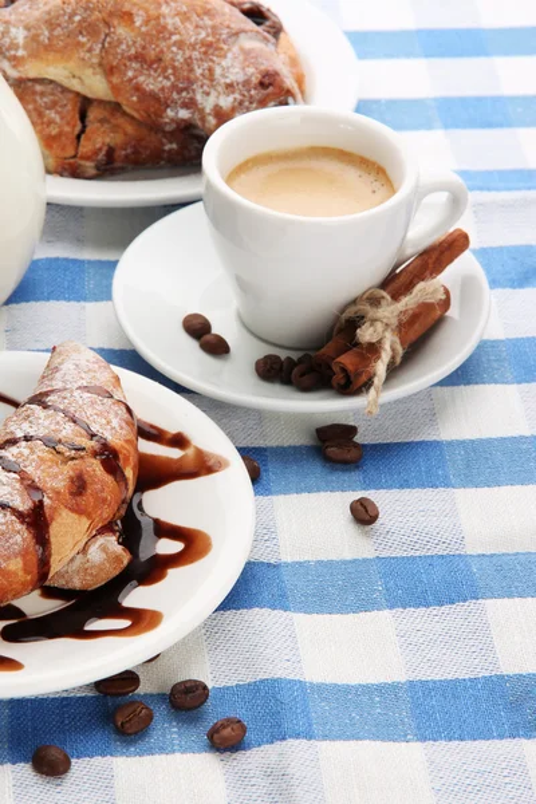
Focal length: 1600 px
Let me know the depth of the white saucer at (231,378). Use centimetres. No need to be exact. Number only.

51

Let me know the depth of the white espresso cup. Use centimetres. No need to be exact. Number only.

49

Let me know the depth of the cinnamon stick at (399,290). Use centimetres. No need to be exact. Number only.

53

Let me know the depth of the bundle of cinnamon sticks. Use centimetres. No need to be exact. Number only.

51

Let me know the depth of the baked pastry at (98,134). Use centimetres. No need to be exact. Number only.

58

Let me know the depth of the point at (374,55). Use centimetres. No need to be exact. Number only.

69

